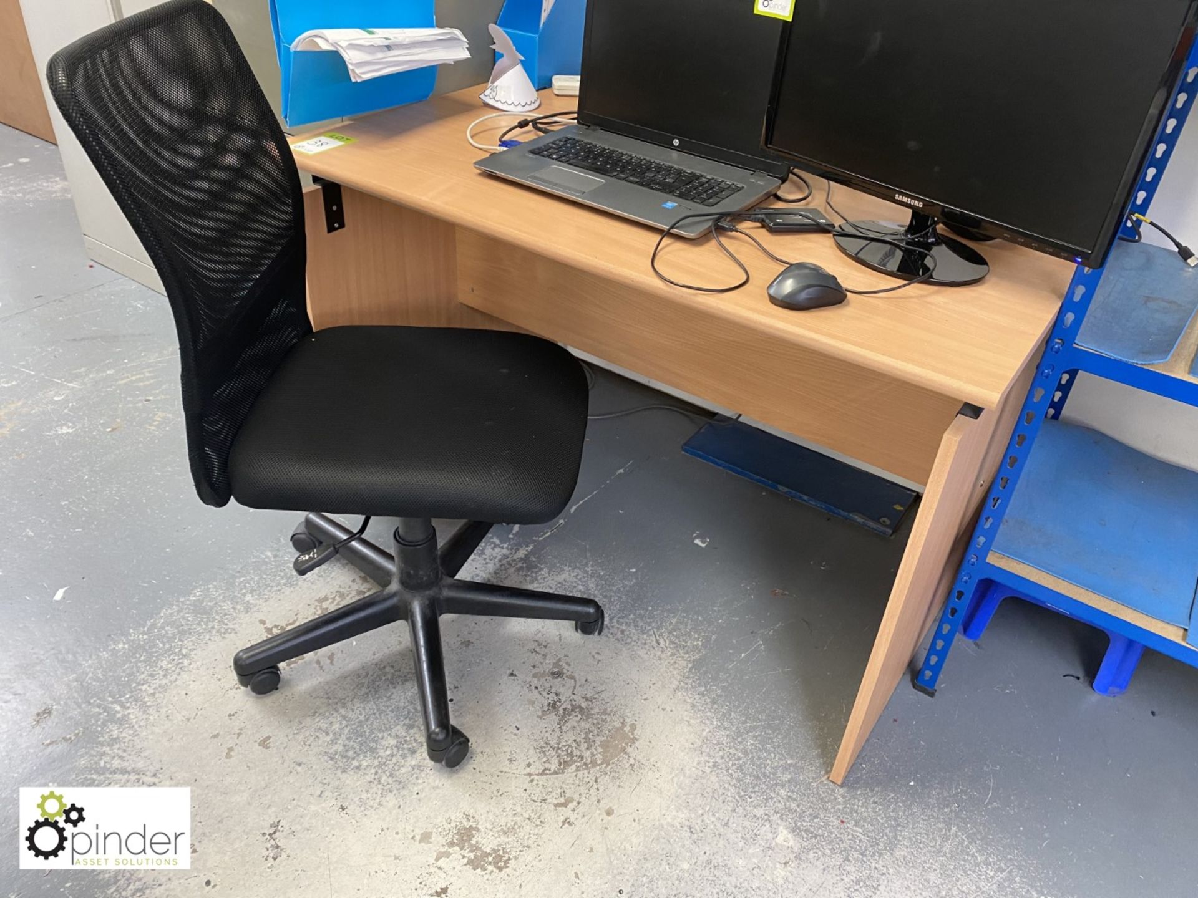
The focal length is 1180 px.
need width of the computer mouse
0.2ft
Actual length of the computer mouse, please.
0.3ft
How far would I have to move to get from the laptop keyboard at pixel (639, 171) to the desk leg panel at pixel (931, 559) in a straight line?
2.3ft
